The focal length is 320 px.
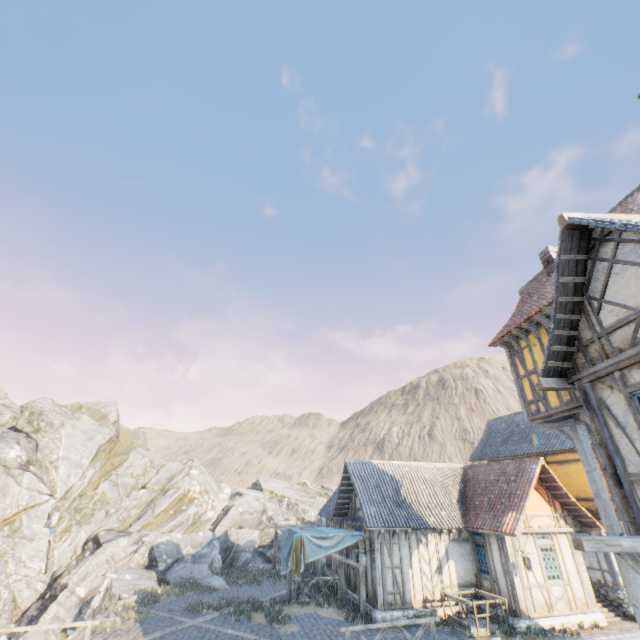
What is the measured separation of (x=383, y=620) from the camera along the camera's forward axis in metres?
13.2

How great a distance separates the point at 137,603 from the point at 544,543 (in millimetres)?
18830

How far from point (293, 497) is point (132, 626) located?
83.5 ft

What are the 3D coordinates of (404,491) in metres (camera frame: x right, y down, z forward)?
(4.52, 9.18, 17.12)

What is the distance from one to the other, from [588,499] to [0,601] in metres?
31.9

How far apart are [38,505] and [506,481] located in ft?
94.4

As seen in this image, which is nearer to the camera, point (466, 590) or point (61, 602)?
point (466, 590)

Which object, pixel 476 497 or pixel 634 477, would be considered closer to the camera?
pixel 634 477

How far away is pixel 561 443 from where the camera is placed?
17484 mm

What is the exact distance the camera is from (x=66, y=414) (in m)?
27.5

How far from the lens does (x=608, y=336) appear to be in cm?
650

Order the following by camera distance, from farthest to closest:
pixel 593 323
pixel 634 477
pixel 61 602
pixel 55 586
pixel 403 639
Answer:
pixel 55 586
pixel 61 602
pixel 403 639
pixel 593 323
pixel 634 477

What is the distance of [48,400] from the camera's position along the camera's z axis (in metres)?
27.8

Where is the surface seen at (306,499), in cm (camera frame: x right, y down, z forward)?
(-154, 2044, 3644)

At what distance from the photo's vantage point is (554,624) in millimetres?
12914

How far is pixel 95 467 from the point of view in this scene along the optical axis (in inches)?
1013

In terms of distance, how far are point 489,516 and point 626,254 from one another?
13842 mm

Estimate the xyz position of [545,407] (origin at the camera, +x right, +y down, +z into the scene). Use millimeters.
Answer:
(7173, 2784, 10180)

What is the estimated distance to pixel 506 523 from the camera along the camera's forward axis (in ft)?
45.6

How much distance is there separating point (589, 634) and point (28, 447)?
3426 centimetres

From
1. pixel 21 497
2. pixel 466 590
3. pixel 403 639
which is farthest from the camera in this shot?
pixel 21 497

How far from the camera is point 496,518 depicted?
47.8 ft

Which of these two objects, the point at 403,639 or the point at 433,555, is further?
the point at 433,555
